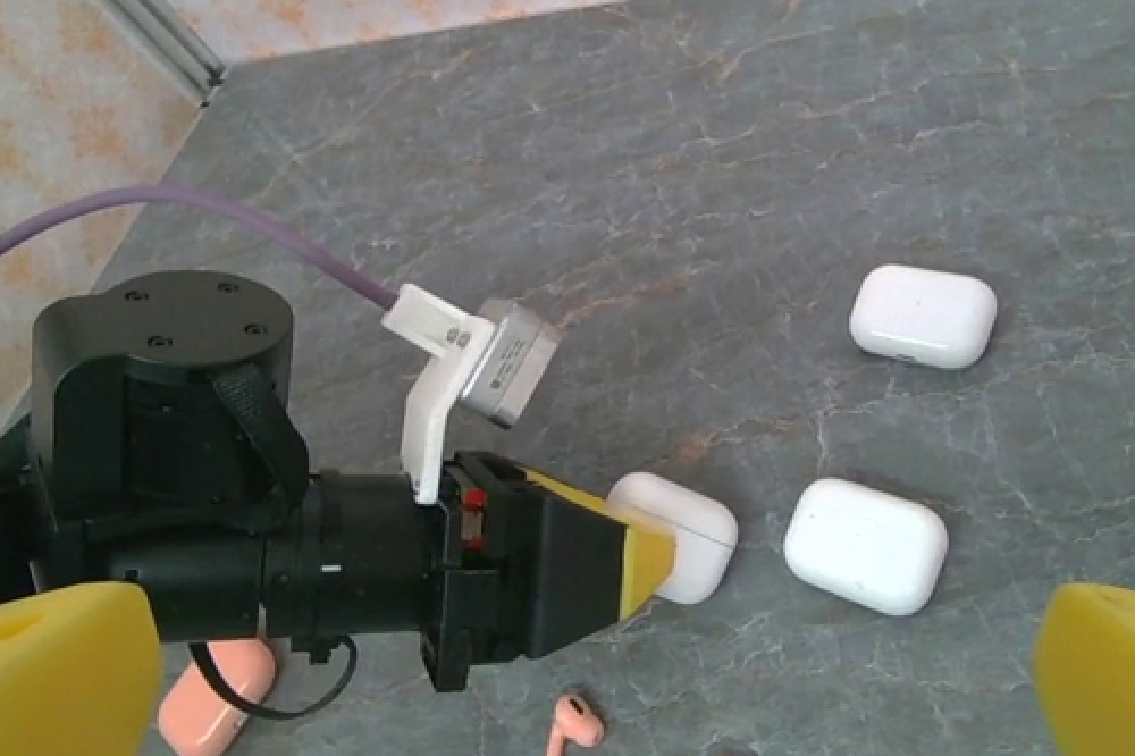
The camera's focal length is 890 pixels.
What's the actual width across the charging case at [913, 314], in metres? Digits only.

0.057

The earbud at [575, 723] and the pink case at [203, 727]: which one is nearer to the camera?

earbud

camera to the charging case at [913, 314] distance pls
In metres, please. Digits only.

0.392

